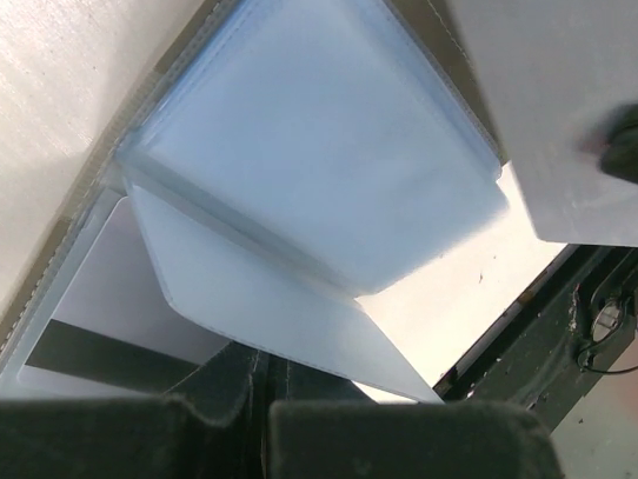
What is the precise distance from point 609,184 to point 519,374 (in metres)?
0.218

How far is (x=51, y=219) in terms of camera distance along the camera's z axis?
111 mm

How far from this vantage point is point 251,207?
5.18 inches

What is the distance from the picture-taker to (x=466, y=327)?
231 millimetres

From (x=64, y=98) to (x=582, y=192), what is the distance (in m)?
0.119

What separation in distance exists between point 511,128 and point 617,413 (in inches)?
16.82

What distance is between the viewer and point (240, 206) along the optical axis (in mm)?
130

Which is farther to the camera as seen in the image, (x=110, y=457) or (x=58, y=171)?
(x=58, y=171)

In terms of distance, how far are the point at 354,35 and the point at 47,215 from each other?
0.292 feet

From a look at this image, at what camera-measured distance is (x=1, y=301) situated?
0.363 ft

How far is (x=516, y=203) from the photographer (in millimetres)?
218

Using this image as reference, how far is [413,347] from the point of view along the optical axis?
0.212 meters

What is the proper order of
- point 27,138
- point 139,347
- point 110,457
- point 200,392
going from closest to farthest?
point 110,457, point 200,392, point 27,138, point 139,347

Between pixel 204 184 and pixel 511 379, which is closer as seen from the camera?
pixel 204 184

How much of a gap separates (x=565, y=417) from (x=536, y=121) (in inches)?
13.04

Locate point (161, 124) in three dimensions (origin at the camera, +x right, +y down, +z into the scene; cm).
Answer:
(-3.8, -2.8, 11.1)

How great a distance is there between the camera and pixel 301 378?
86 millimetres

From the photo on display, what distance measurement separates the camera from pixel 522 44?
77 mm

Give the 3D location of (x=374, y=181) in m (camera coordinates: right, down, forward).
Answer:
(0.017, -0.017, 0.142)

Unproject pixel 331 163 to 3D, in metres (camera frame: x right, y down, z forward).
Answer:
(0.003, -0.022, 0.133)

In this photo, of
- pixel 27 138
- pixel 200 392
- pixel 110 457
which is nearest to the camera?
pixel 110 457

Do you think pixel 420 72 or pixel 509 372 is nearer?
pixel 420 72

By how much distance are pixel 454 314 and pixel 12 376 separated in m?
0.180
